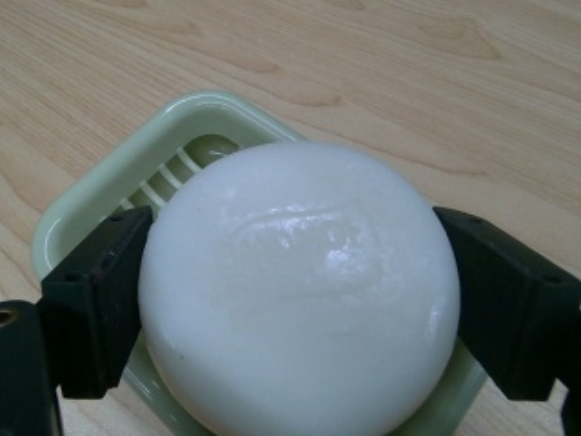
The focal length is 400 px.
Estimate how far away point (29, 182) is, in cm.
16.2
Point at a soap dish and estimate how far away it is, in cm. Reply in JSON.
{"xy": [207, 124], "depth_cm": 13.6}
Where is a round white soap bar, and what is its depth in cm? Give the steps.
Location: (298, 277)
Edge pixels: (140, 288), (458, 288)
Size in the image = 458 − 140 = 318 px
Actual size ≈ 6.1 cm
Depth = focal length × actual size / size in the image = 400 × 6.1 / 318 = 7.7 cm
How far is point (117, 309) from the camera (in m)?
0.07
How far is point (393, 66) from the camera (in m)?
0.18
